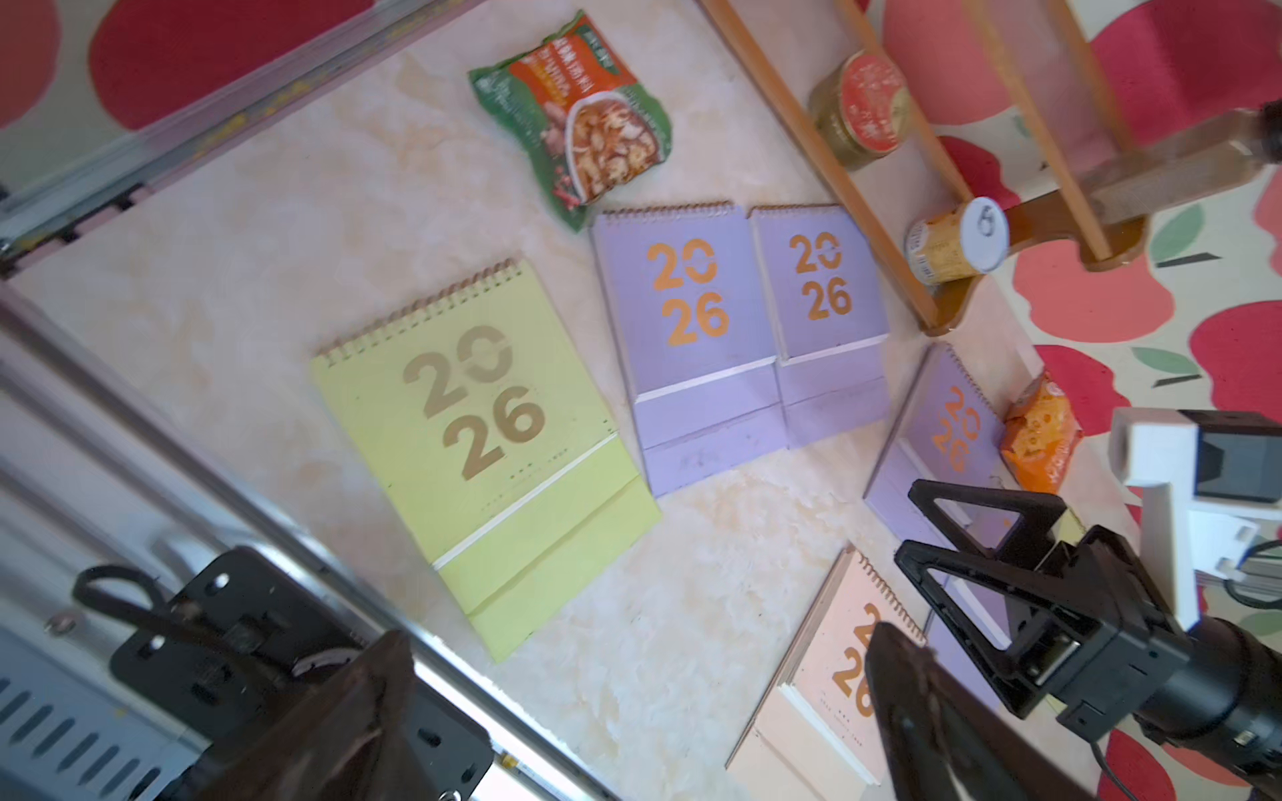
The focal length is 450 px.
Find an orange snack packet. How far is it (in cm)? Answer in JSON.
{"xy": [1043, 432], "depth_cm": 54.0}
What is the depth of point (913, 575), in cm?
24.0
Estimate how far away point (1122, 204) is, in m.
0.386
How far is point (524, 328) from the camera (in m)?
0.318
